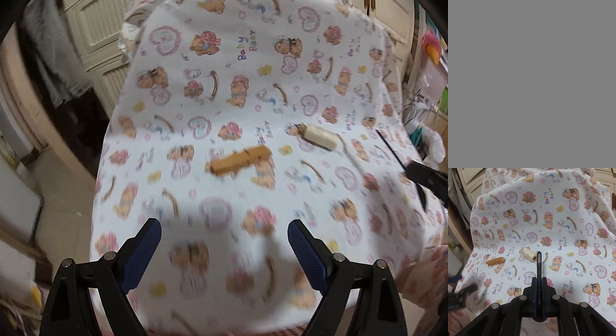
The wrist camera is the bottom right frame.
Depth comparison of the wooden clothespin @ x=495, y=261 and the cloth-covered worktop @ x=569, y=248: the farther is the wooden clothespin.
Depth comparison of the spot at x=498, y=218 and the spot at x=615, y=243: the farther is the spot at x=498, y=218.
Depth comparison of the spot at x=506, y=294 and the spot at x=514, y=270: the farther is the spot at x=514, y=270.
